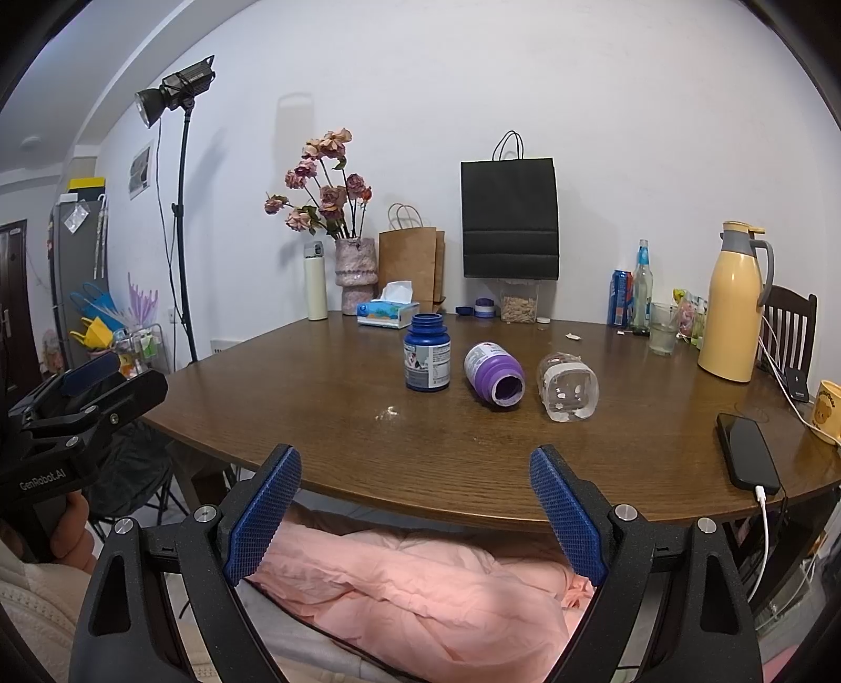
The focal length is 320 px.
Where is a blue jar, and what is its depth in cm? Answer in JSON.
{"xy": [424, 344], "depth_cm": 41.0}
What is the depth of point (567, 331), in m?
0.747
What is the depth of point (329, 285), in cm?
107.9
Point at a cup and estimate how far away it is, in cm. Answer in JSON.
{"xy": [664, 314], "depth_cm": 54.1}
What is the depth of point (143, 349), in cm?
134.3
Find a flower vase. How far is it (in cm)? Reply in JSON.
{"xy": [355, 255], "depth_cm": 90.2}
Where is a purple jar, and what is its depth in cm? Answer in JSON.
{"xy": [494, 373], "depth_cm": 36.1}
